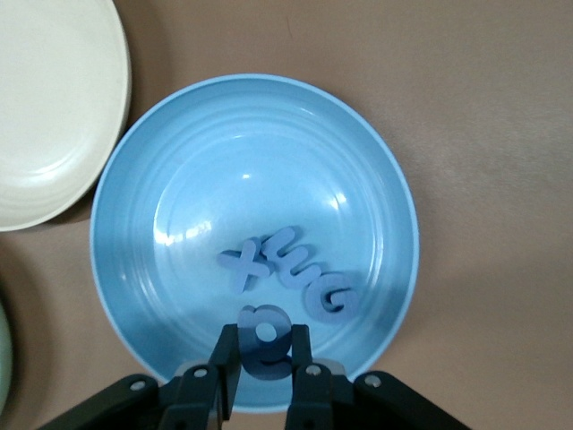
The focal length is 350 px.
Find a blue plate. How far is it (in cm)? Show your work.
Location: (242, 157)
Edge pixels: (91, 229), (416, 224)
Size in the image = √((416 − 91)² + (229 − 224)²) = 325 px
Actual size ≈ 19.6 cm
Depth = focal length × actual size ÷ size in the image = 350 × 19.6 ÷ 325 = 21.1 cm
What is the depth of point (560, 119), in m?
0.198
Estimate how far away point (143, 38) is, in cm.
23.6
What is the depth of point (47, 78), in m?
0.244
